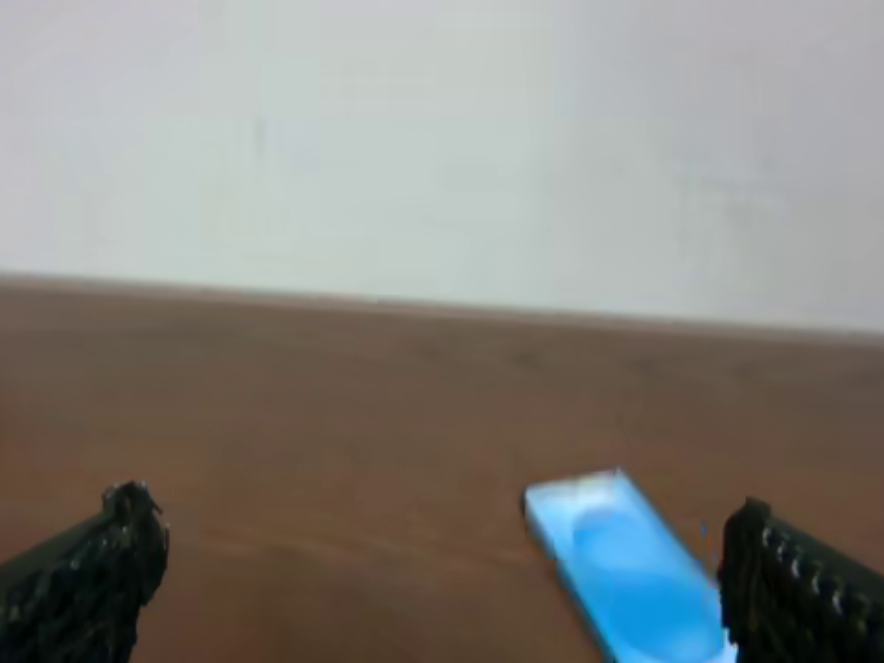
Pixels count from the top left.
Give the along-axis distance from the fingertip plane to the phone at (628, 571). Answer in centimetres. The phone at (628, 571) is 16.0 cm ahead.
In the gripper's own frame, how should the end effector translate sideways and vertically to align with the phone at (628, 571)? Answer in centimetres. Move the gripper 10.1 cm to the right and 18.4 cm down.
